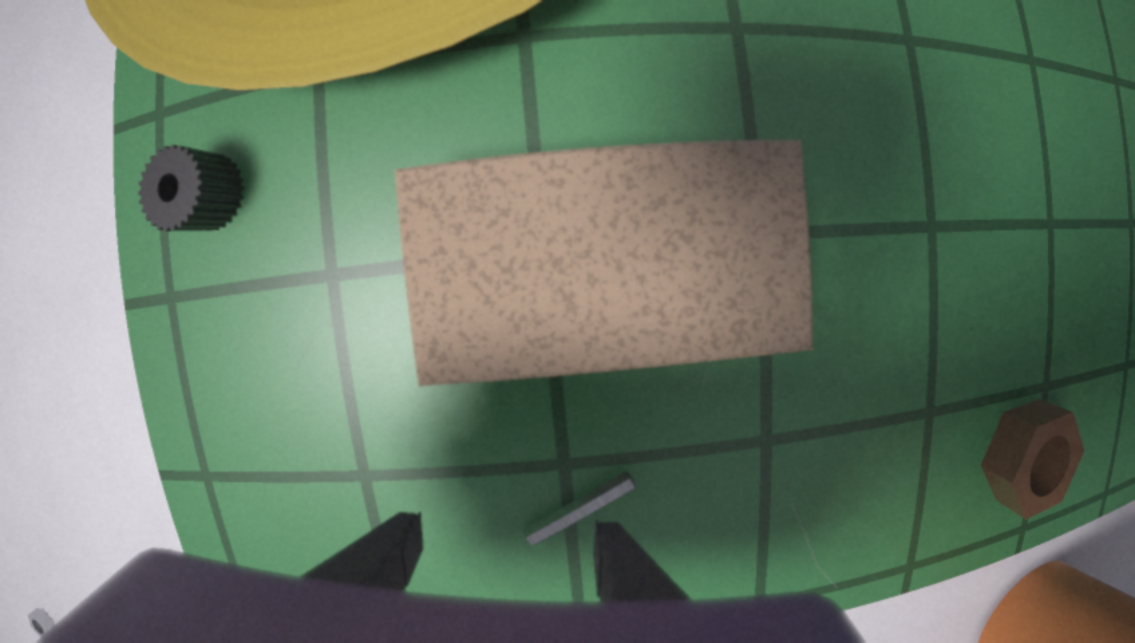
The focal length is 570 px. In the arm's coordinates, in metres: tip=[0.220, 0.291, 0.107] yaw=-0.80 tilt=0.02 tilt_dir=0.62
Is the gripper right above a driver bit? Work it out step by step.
Driver bit: pixel (580, 508)
Where the gripper would land: (515, 487)
Error right in the picture ≈ 0.017 m
Error up in the picture ≈ -0.003 m
Picture right, in the arm's axes = (cos(yaw), sin(yaw)) = (cos(-0.80), sin(-0.80)) = (0.697, -0.717)
Picture up, in the arm's axes = (-sin(yaw), cos(yaw)) = (0.717, 0.697)
Move = error right × picture right + error up × picture up = 0.017 × (0.697, -0.717) + (-0.003) × (0.717, 0.697) = (0.010, -0.014) m
Goal = tip + move = (0.220, 0.291) + (0.010, -0.014) = (0.230, 0.277) m
Distance to move = √(0.010² + (-0.014)²) = 0.017 m
Lined up (within 0.02 m)? 0.017 < 0.02, so yes
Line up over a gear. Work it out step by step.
Gear: pixel (198, 189)
Where the gripper would land: (515, 487)
Error right in the picture ≈ -0.075 m
Error up in the picture ≈ 0.076 m
Picture right, in the arm's axes = (cos(yaw), sin(yaw)) = (cos(-0.80), sin(-0.80)) = (0.697, -0.717)
Picture up, in the arm's axes = (-sin(yaw), cos(yaw)) = (0.717, 0.697)
Move = error right × picture right + error up × picture up = -0.075 × (0.697, -0.717) + 0.076 × (0.717, 0.697) = (0.002, 0.107) m
Goal = tip + move = (0.220, 0.291) + (0.002, 0.107) = (0.222, 0.398) m
Distance to move = √(0.002² + 0.107²) = 0.107 m
Lined up already (within 0.02 m)? 0.107 ≥ 0.02, so no
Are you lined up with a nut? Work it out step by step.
Nut: pixel (1020, 452)
Where the gripper would land: (515, 487)
Error right in the picture ≈ 0.150 m
Error up in the picture ≈ 0.011 m
Picture right, in the arm's axes = (cos(yaw), sin(yaw)) = (cos(-0.80), sin(-0.80)) = (0.697, -0.717)
Picture up, in the arm's axes = (-sin(yaw), cos(yaw)) = (0.717, 0.697)
Move = error right × picture right + error up × picture up = 0.150 × (0.697, -0.717) + 0.011 × (0.717, 0.697) = (0.112, -0.100) m
Goal = tip + move = (0.220, 0.291) + (0.112, -0.100) = (0.332, 0.191) m
Distance to move = √(0.112² + (-0.100)²) = 0.150 m
Lined up (within 0.02 m)? 0.150 ≥ 0.02, so no
